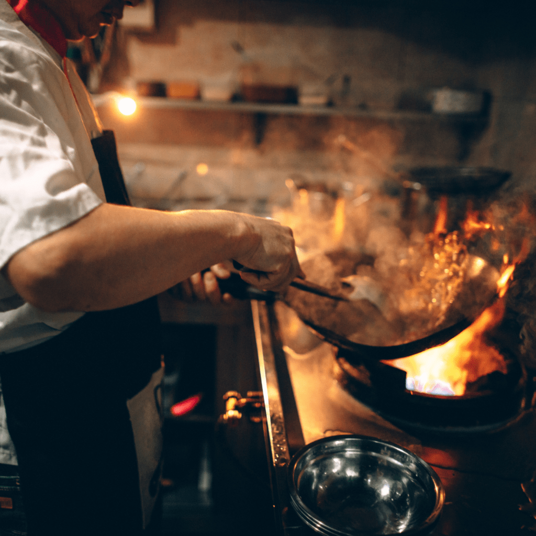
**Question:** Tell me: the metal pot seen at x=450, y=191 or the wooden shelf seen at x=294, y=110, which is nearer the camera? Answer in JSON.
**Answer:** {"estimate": "metal pot"}

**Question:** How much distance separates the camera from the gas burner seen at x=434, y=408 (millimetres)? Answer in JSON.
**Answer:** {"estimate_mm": 780}

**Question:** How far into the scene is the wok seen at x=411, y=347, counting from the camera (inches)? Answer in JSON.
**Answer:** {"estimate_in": 29.8}

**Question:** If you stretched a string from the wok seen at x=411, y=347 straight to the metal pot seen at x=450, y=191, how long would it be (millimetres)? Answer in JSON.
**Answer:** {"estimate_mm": 654}

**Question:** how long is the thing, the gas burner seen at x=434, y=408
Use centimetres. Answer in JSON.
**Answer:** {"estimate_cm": 28.6}

